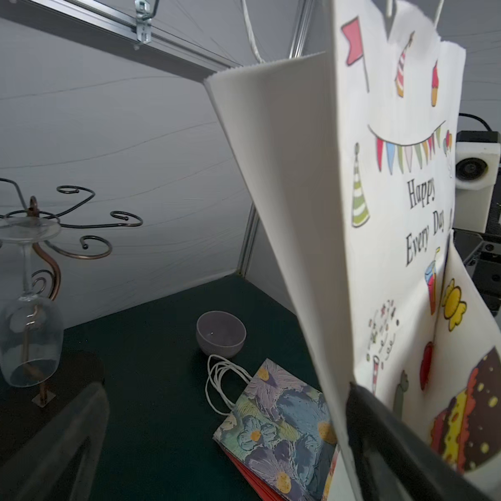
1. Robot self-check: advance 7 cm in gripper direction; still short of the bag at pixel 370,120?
no
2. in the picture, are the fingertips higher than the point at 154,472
yes
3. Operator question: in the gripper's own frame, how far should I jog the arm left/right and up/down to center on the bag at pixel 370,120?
right 5.1 cm and up 7.9 cm
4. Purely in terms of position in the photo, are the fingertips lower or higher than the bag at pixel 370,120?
lower
